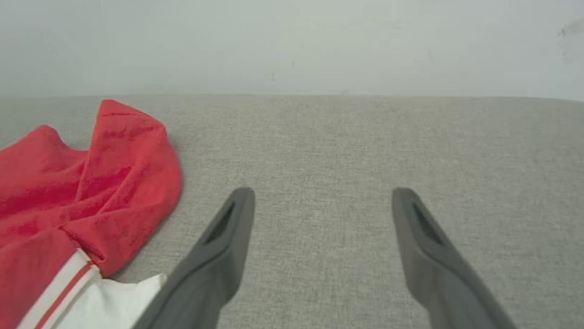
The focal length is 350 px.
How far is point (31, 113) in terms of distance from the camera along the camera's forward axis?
0.467m

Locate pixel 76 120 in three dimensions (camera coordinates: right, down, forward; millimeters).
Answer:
(-252, -51, 430)

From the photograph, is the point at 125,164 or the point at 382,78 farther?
the point at 382,78

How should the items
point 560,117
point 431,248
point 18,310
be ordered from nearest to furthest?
1. point 431,248
2. point 18,310
3. point 560,117

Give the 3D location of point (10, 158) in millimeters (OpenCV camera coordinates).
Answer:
(-243, -5, 315)

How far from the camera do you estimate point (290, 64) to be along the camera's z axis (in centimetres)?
61.2

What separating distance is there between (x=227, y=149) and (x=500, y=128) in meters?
0.268

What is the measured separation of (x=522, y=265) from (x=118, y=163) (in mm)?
312

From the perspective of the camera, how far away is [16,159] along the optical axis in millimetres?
313

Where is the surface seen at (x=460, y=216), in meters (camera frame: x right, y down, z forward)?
(0.123, 0.038, 0.244)

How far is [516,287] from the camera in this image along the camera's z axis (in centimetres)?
19.8

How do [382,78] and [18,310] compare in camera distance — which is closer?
[18,310]

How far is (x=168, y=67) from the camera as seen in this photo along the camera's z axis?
658 mm

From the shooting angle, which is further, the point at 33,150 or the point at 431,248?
the point at 33,150

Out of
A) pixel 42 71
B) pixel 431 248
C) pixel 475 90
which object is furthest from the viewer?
pixel 42 71

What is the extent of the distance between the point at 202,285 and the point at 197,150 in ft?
0.910

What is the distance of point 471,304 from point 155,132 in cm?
31.1

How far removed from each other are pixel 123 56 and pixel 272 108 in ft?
1.305

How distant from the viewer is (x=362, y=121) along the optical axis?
0.365 m

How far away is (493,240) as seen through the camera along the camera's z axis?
226 millimetres

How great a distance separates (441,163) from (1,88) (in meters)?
0.882

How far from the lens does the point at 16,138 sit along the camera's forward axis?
40.6 centimetres

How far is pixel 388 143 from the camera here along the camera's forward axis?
0.323 metres
